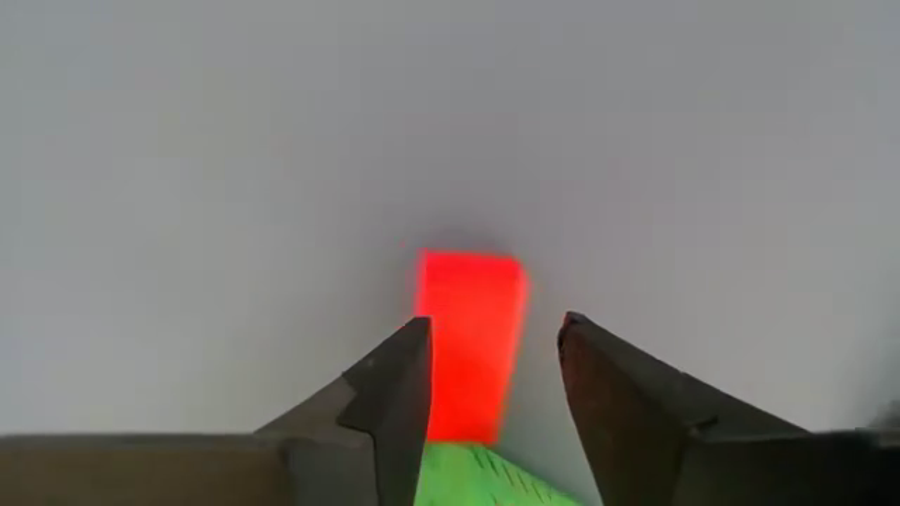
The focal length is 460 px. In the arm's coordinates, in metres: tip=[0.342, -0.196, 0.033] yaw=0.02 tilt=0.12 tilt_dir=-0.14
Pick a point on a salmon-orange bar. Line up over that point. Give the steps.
Salmon-orange bar: at (473, 286)
Going straight down, the gripper lands at: (476, 287)
Offset right in the picture ≈ -0.001 m
Offset up in the picture ≈ 0.001 m
Picture right, in the arm's axes = (cos(yaw), sin(yaw)) = (cos(0.02), sin(0.02)) = (1.000, 0.020)
Picture up, in the arm's axes = (-sin(yaw), cos(yaw)) = (-0.020, 1.000)
Move = offset right × picture right + offset up × picture up = -0.001 × (1.000, 0.020) + 0.001 × (-0.020, 1.000) = (-0.001, 0.001) m
Goal = tip + move = (0.342, -0.196) + (-0.001, 0.001) = (0.341, -0.195) m
Length of the move = √((-0.001)² + 0.001²) = 0.001 m
Lined up before the move (within 0.02 m)? 0.001 < 0.02, so yes
